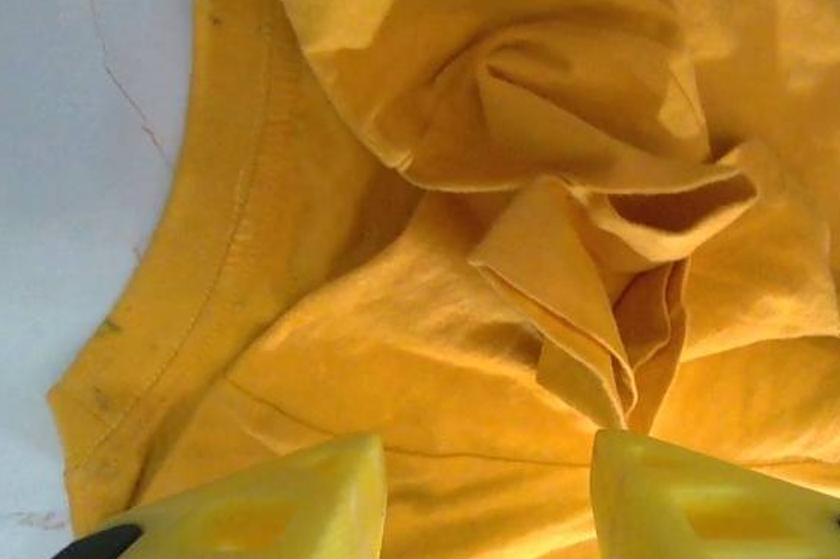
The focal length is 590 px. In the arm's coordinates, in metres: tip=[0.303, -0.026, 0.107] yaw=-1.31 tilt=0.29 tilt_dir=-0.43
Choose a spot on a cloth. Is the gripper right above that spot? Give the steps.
Cloth: at (546, 167)
Going straight down, the gripper lands at: (438, 307)
Error right in the image ≈ 0.023 m
Error up in the image ≈ 0.040 m
Image right, in the arm's axes = (cos(yaw), sin(yaw)) = (cos(-1.31), sin(-1.31)) = (0.258, -0.966)
Image up, in the arm's axes = (-sin(yaw), cos(yaw)) = (0.966, 0.258)
Move = error right * image right + error up * image up = 0.023 * (0.258, -0.966) + 0.040 * (0.966, 0.258) = (0.045, -0.012) m
Target = tip + move = (0.303, -0.026) + (0.045, -0.012) = (0.348, -0.038) m
Distance to move = sqrt(0.045^2 + (-0.012)^2) = 0.047 m
Lined up (within 0.02 m)? 0.047 >= 0.02, so no
